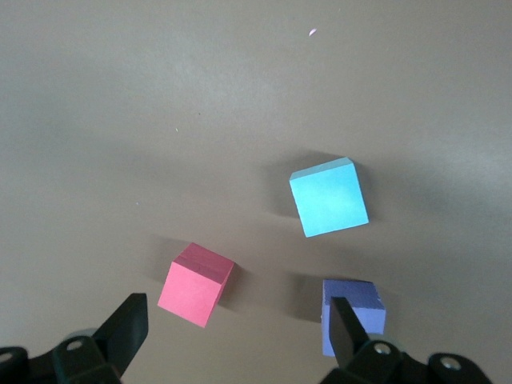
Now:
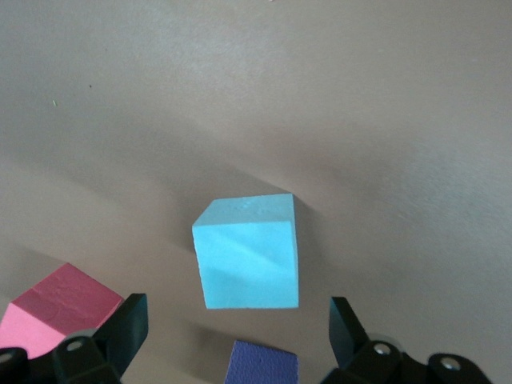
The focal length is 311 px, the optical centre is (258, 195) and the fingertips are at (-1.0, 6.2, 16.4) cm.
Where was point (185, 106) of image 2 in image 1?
[264, 113]
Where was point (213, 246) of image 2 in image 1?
[304, 190]
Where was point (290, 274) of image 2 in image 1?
[359, 199]
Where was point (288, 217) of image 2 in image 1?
[351, 162]
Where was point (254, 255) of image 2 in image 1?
[333, 191]
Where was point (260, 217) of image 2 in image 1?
[331, 166]
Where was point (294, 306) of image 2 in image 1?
[366, 222]
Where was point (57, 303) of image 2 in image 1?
[197, 263]
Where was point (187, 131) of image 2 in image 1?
[268, 129]
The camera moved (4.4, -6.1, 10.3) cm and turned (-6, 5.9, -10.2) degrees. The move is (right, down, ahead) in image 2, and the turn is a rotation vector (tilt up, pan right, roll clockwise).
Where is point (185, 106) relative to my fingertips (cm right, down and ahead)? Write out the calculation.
Same point in image 1: (264, 113)
Lens distortion: small
Without the rotation = (264, 113) rotated by (6, -5.9, 10.2) degrees = (250, 77)
Parallax in x = 250 - 185 = 65 px
Pixels from centre = 250 - 258 = -8 px
Depth = (focal length * move right - pixels from centre * move ahead) / parallax = (311 * 4.4 - (-8) * 10.3) / 65 = (1368.4 - (-82.4)) / 65 = 1450.8 / 65 = 22.3 cm
Right of the camera = (x - centre x) * depth / focal length = (185 - 258) * 22.3 / 311 = -5.2 cm
Down from the camera = (y - centre y) * depth / focal length = (106 - 195) * 22.3 / 311 = -6.4 cm
From the fingertips = (right, down, depth) - fingertips = (-5.2, -6.4, 22.3) - (-1.0, 6.2, 16.4) = (-4.2, -12.6, 5.9) cm
Is that point where the fingertips would close? no
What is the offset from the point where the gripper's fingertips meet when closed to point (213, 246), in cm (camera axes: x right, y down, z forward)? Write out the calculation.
Same point in image 1: (304, 190)
Lens distortion: small
Without the rotation = (304, 190) rotated by (6, -5.9, 10.2) degrees = (275, 163)
Parallax in y = 163 - 246 = -83 px
Pixels from centre = 163 - 195 = -32 px
Depth = (focal length * move down - pixels from centre * move ahead) / parallax = (311 * (-6.1) - (-32) * 10.3) / (-83) = (-1897.1 - (-329.6)) / (-83) = -1567.5 / (-83) = 18.9 cm
Right of the camera = (x - centre x) * depth / focal length = (213 - 258) * 18.9 / 311 = -2.7 cm
Down from the camera = (y - centre y) * depth / focal length = (246 - 195) * 18.9 / 311 = 3.1 cm
From the fingertips = (right, down, depth) - fingertips = (-2.7, 3.1, 18.9) - (-1.0, 6.2, 16.4) = (-1.7, -3.1, 2.5) cm
Is that point where the fingertips would close? no
